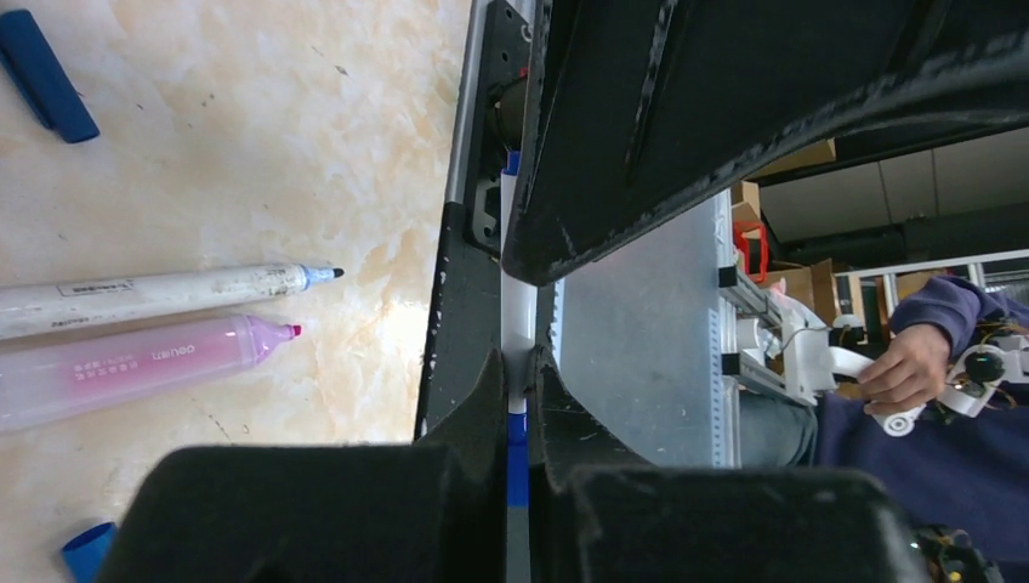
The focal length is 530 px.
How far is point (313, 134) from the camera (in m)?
0.264
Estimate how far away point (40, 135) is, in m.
0.178
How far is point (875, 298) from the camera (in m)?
3.192
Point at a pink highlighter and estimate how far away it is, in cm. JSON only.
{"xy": [69, 379], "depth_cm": 16.6}
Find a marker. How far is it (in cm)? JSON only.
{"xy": [66, 306], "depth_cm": 16.7}
